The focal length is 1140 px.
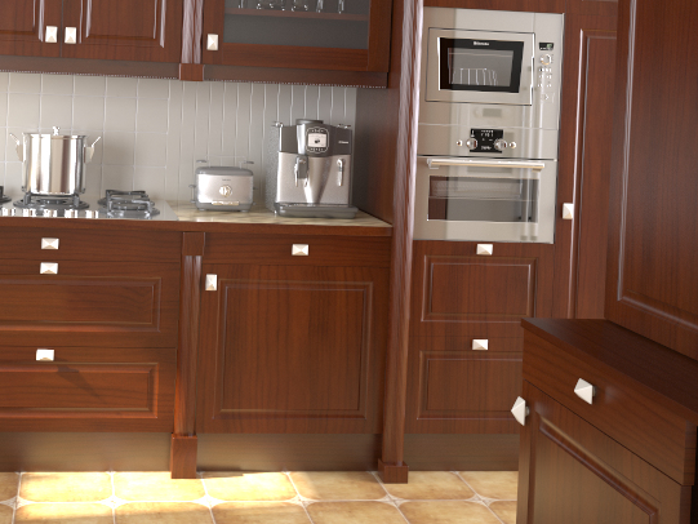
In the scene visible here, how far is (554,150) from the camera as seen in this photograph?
3870 mm

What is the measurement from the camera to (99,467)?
12.1 feet

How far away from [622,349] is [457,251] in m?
1.66

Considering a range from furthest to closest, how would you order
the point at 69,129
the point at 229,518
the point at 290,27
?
the point at 69,129 → the point at 290,27 → the point at 229,518

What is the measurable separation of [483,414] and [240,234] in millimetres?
1018

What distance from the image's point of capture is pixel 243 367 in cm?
373

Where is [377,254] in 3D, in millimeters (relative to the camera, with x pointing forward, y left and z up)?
(3776, -90, 26)

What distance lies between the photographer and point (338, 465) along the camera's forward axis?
388cm

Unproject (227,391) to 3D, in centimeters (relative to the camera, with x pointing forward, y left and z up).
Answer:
(373, 39, -41)

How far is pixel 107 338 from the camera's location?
3.61 meters

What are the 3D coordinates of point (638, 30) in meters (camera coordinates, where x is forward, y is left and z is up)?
(2.29, -0.57, 0.46)

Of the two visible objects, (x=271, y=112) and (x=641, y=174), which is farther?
(x=271, y=112)

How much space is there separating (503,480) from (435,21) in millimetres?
1508

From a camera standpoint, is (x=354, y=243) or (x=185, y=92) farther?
(x=185, y=92)

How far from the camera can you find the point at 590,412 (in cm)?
216

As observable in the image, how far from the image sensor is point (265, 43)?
12.1 feet

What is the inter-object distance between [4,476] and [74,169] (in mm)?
984

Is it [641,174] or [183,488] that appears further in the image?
[183,488]

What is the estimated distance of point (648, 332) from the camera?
2289 mm

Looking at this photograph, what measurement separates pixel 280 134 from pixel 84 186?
0.69 meters

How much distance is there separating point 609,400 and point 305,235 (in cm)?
176

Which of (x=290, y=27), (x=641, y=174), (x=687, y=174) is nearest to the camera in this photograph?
(x=687, y=174)

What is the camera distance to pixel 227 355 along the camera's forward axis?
3.71 m
